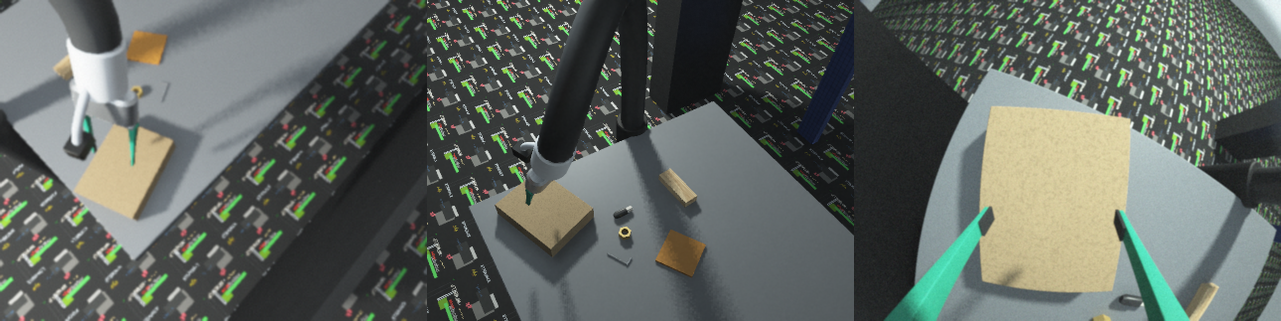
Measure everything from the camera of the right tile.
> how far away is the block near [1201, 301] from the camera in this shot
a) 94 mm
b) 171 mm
b)
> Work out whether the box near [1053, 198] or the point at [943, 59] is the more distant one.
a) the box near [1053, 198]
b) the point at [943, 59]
b)
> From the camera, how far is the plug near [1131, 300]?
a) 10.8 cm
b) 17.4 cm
b)
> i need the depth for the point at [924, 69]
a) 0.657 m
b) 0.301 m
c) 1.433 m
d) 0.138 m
b)
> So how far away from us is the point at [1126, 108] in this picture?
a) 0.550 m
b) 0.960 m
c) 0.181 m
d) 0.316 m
b)
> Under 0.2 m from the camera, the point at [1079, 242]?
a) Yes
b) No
a)
